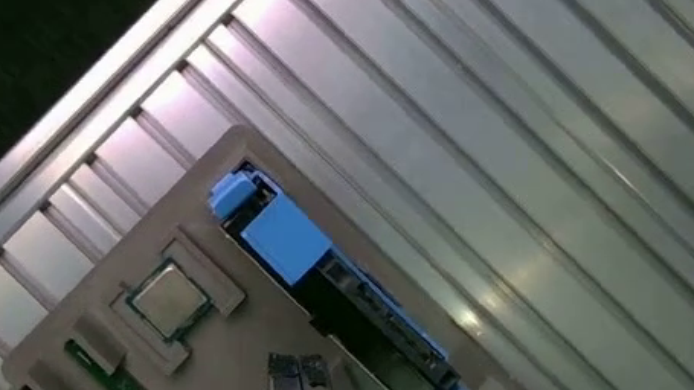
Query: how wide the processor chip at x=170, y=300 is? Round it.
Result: 4 cm.
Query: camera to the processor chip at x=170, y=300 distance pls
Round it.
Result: 35 cm.
